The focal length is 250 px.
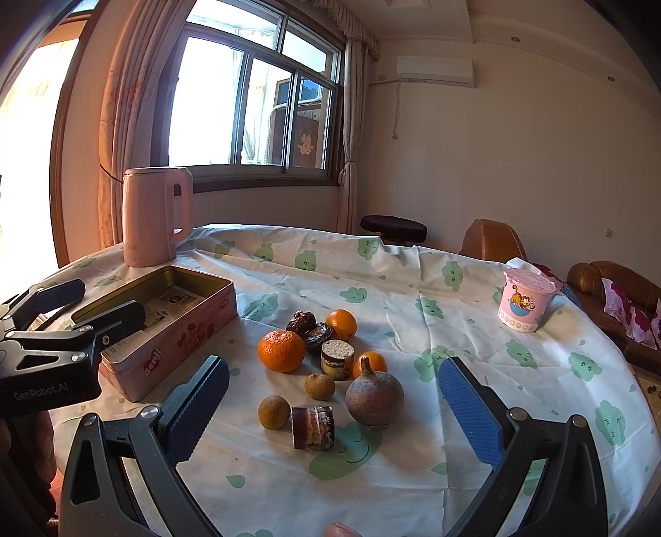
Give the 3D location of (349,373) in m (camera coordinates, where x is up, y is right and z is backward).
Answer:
(-0.087, 0.016, -0.238)

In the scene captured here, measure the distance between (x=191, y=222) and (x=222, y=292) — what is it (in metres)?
0.296

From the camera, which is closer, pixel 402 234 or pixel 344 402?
pixel 344 402

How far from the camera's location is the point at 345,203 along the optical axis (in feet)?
7.788

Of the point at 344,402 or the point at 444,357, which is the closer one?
the point at 344,402

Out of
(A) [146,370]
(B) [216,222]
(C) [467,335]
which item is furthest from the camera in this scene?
(B) [216,222]

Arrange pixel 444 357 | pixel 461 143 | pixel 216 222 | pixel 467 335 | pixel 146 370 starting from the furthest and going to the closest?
pixel 461 143
pixel 216 222
pixel 467 335
pixel 444 357
pixel 146 370

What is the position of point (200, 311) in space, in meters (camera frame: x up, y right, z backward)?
(-0.030, -0.147, -0.253)

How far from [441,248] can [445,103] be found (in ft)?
4.988

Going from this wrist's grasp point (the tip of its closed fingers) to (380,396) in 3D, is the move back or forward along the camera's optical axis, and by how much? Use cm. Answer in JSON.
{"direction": "forward", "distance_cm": 4.5}

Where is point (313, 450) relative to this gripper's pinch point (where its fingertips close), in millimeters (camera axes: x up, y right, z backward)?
(-90, -16, -34)

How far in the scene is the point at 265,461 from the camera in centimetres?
14.8

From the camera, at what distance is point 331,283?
44.6 cm

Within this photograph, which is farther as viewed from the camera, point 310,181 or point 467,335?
point 310,181

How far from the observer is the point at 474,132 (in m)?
1.823

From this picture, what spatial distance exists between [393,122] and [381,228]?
3.990ft

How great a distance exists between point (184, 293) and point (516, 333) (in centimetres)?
53.8

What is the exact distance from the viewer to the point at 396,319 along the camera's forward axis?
1.119ft

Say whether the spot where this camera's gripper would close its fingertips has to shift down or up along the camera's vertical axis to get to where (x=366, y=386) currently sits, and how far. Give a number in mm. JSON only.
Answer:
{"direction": "down", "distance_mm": 41}

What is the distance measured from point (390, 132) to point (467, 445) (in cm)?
272.2

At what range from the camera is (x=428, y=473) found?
0.142 m

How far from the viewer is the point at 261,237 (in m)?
0.521

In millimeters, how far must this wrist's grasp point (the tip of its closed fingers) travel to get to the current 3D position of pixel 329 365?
111

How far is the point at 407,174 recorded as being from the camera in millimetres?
2308

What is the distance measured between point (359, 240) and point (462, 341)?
0.289 m

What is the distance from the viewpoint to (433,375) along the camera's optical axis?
0.244 metres

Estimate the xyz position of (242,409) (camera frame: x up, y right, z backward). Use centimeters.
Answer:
(-10.8, -7.8, -19.1)
